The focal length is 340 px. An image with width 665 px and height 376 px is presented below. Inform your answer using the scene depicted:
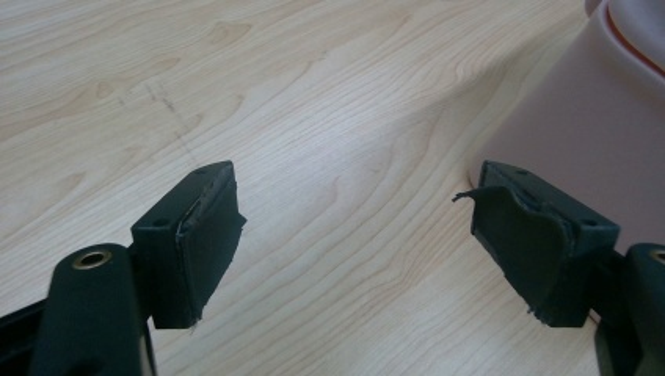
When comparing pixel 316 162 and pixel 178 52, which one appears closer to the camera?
pixel 316 162

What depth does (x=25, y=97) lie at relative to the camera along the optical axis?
9.25 inches

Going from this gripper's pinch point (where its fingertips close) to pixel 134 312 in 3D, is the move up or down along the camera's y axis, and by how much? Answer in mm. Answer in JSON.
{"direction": "down", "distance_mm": 19}

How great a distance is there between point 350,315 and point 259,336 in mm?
52

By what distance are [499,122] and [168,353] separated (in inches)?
10.86

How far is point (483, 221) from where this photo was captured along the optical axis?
9.9cm

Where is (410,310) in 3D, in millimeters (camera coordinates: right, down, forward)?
(46, 72, 200)

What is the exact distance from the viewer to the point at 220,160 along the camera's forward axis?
0.230 m

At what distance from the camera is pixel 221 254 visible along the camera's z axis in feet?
0.291

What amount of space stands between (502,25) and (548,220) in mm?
319

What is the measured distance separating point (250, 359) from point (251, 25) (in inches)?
10.00

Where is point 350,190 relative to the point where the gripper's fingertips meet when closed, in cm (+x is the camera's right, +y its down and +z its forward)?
(0.2, -0.1, 11.9)

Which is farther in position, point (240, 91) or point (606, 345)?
point (240, 91)

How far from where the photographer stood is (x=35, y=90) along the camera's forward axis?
0.238 meters

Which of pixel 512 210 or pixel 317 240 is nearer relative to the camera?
pixel 512 210

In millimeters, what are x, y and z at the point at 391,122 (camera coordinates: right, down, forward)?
(44, -50, 259)

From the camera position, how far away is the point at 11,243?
194 millimetres

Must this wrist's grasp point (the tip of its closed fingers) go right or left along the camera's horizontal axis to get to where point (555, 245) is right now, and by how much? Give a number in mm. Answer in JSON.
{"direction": "right", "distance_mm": 38}

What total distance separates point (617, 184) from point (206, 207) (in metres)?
0.174

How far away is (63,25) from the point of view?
266mm

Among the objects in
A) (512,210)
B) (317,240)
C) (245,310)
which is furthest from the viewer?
(317,240)

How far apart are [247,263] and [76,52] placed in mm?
214

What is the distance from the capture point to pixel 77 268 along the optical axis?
6.5cm

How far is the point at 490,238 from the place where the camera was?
0.096m

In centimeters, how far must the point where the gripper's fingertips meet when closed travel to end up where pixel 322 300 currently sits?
10.8

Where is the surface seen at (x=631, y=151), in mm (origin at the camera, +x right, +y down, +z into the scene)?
(124, -15, 140)

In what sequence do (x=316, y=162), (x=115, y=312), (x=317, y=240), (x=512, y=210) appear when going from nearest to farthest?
(x=115, y=312) → (x=512, y=210) → (x=317, y=240) → (x=316, y=162)
